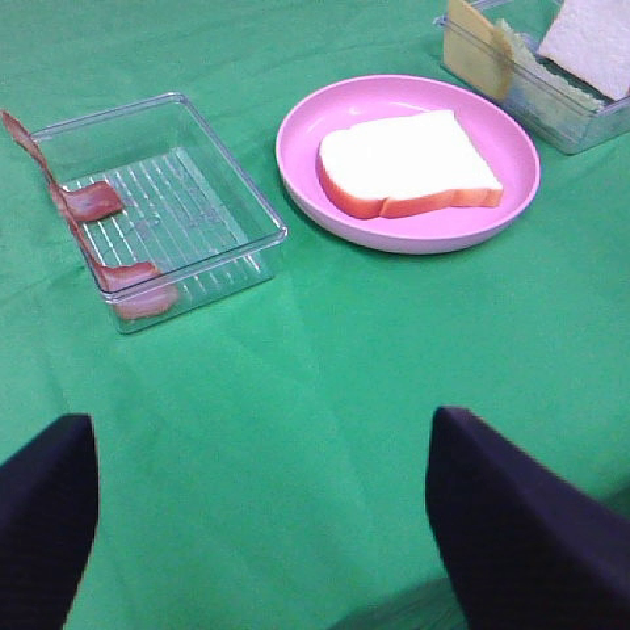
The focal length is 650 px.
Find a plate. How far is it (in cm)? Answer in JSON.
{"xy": [372, 97], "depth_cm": 59.3}
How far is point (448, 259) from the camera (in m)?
0.49
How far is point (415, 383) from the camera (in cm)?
41.9
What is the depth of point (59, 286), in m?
0.47
